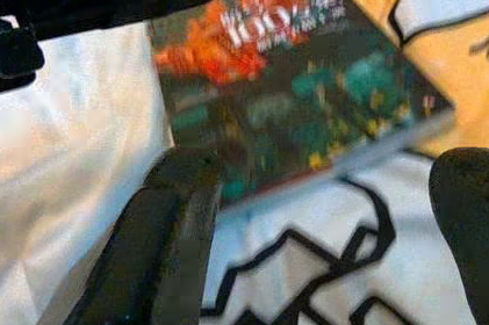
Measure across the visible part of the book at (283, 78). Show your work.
Actual span ≈ 13.7 cm
Endpoints: (170, 130), (383, 34)
Apparent span = √((383 - 170)² + (130 - 34)²) = 234 px
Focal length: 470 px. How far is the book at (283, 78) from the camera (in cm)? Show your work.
Distance = focal length · actual span / apparent span = 470 · 13.7 / 234 = 27.5 cm
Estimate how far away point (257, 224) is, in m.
0.218
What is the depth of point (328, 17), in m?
0.306
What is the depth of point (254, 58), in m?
0.297
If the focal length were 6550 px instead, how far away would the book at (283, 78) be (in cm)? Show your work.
Distance = focal length · actual span / apparent span = 6550 · 13.7 / 234 = 383.5 cm
